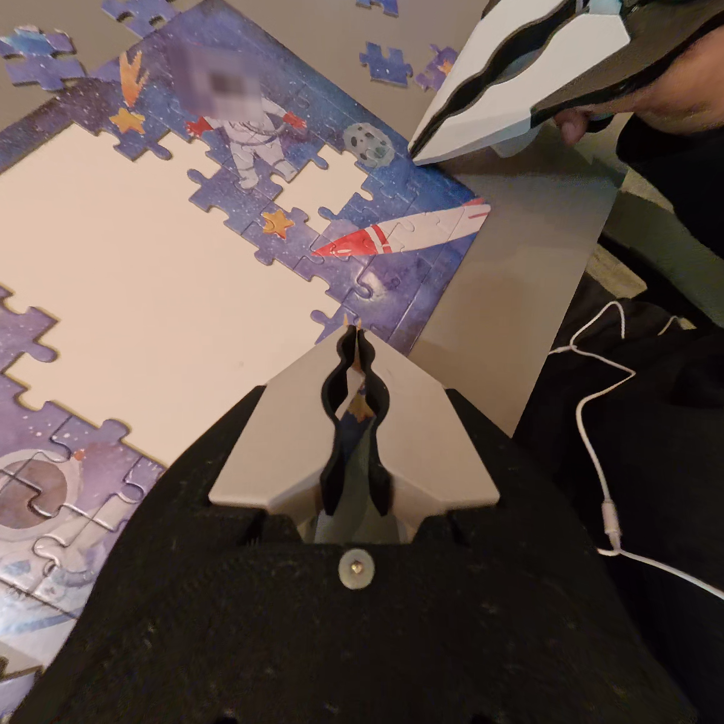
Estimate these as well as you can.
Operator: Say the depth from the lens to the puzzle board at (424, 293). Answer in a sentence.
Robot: The puzzle board at (424, 293) sits about 180mm away.
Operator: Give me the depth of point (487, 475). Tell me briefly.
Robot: Roughly 70mm from the viewpoint.
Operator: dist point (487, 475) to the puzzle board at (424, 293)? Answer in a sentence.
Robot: I'd say 129mm.
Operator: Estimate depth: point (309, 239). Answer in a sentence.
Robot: It's about 168mm away.
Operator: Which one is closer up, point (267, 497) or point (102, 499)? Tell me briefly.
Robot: Point (267, 497), it seems.
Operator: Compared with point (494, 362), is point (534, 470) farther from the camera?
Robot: No.
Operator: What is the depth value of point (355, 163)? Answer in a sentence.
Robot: It's 186mm away.
